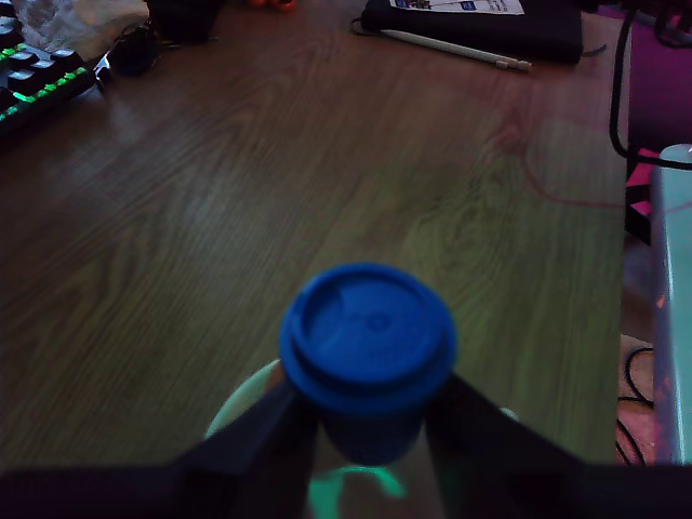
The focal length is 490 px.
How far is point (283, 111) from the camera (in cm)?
38.8
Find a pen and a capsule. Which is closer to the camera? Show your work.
Pen: at (456, 50), depth: about 45.9 cm
Capsule: at (367, 344), depth: about 9.3 cm
Compare the depths: 9.3 < 45.9
Answer: capsule
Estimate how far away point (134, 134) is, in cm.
35.8
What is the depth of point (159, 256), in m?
0.284
